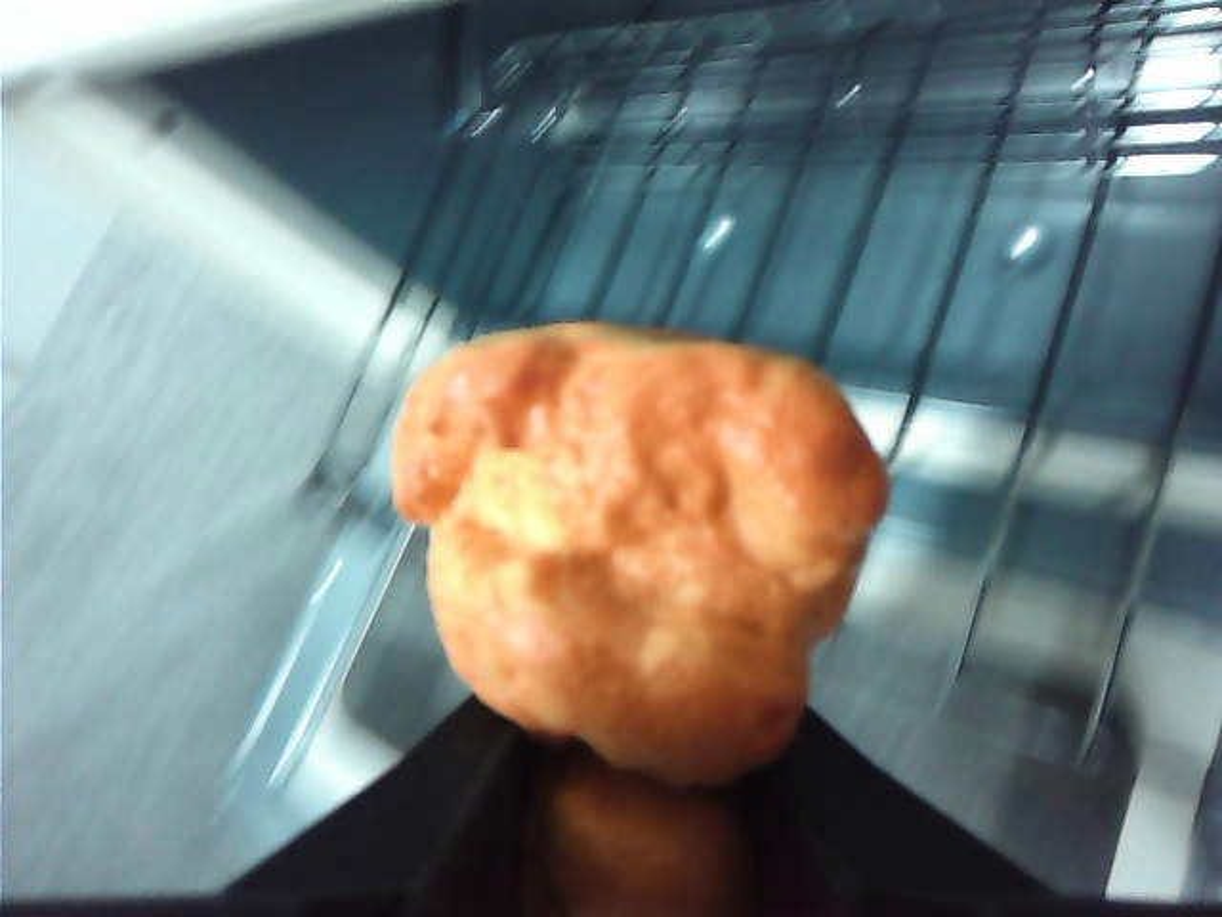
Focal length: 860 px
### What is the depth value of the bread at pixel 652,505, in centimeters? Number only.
8.0

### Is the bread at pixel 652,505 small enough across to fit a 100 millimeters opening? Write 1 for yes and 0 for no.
1

